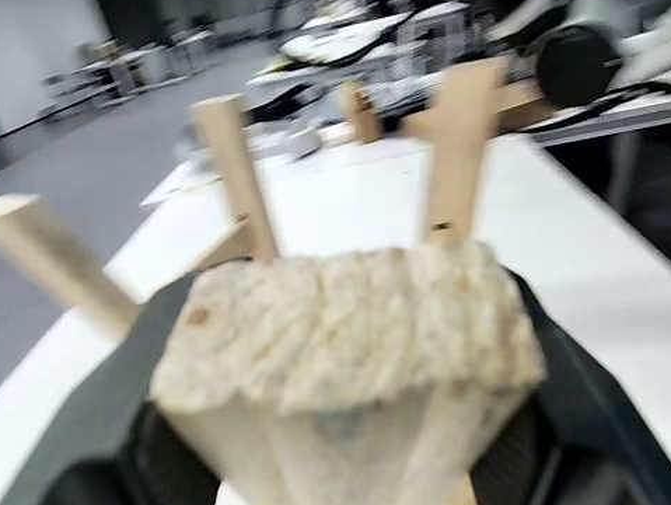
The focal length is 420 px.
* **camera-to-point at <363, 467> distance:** 2.5 in
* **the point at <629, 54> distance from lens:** 11.6 in
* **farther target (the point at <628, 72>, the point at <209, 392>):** the point at <628, 72>
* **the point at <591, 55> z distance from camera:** 11.5 in
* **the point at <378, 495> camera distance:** 2.8 in
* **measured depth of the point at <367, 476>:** 2.6 in
